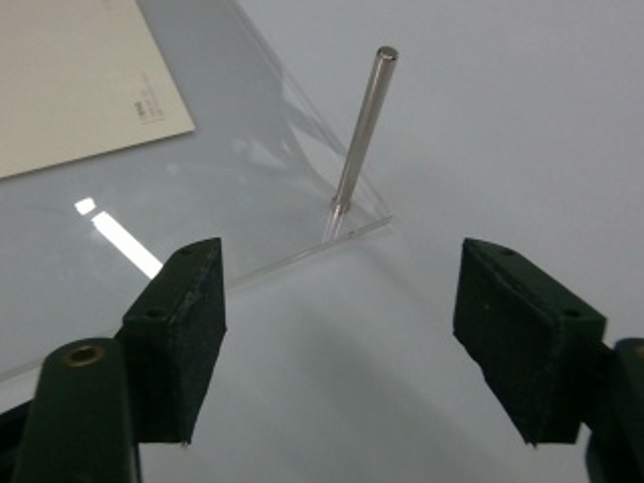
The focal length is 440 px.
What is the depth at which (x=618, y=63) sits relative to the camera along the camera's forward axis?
26.2cm

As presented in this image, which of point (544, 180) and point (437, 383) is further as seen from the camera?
point (544, 180)

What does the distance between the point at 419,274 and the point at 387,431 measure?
57 millimetres

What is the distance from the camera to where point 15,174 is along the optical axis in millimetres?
156

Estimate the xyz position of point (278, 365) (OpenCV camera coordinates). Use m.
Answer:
(-0.014, 0.039, 0.137)

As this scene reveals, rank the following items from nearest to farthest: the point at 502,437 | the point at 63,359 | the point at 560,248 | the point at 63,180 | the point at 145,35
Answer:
the point at 63,359, the point at 502,437, the point at 63,180, the point at 560,248, the point at 145,35

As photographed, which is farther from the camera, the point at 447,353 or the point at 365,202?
the point at 365,202

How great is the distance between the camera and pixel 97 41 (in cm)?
20.1

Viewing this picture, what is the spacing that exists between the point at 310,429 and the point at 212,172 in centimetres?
10.2

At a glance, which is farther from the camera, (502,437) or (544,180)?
(544,180)

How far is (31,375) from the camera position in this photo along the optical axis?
0.12m

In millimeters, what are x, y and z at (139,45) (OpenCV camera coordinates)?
(-87, -94, 204)

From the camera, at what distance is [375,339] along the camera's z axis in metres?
0.15

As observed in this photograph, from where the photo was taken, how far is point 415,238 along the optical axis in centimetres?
17.1

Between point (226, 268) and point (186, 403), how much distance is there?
0.279ft

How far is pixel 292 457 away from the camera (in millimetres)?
124

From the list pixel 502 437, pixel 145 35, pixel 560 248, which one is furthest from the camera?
pixel 145 35

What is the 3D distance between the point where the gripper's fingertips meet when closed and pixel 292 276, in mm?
44

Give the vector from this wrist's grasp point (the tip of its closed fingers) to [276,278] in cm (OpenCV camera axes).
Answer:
(-2.0, 0.5, 4.0)

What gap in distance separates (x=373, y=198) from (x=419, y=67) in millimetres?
95

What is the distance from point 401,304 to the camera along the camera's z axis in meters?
0.15

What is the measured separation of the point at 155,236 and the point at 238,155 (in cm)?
4.9

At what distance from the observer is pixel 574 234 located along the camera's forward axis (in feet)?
0.61

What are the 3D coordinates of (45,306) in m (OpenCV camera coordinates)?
(-0.088, 0.021, 0.134)

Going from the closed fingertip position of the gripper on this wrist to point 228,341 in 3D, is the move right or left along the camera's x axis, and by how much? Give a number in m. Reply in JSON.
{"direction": "left", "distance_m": 0.034}

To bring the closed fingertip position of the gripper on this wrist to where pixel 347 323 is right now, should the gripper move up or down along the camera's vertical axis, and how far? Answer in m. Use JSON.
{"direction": "down", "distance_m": 0.019}
